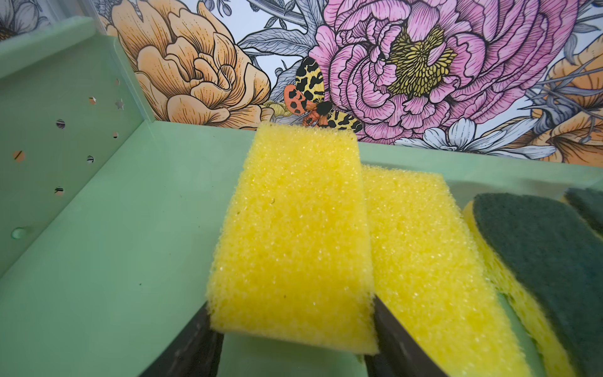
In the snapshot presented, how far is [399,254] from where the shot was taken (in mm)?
116

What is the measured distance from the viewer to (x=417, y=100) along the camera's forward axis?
0.349m

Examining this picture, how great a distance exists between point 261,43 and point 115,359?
1.138 ft

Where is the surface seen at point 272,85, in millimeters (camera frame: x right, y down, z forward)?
(-35, -150, 355)

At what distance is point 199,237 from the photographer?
0.459 feet

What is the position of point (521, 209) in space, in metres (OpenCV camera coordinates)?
(0.150, 0.017, 0.139)

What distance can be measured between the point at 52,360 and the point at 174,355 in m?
0.088

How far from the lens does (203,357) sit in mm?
75

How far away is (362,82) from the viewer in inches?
13.34

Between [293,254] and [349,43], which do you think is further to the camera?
[349,43]

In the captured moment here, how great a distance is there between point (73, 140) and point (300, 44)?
0.281 metres

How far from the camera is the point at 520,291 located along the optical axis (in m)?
0.116

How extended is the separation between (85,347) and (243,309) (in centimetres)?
8.8

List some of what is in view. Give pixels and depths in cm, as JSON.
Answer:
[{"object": "held yellow sponge", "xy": [294, 228], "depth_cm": 9.8}]

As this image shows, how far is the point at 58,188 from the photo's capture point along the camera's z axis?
0.144 m

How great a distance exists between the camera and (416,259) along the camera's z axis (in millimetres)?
115

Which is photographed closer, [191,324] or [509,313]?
[191,324]

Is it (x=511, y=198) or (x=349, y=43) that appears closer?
(x=511, y=198)
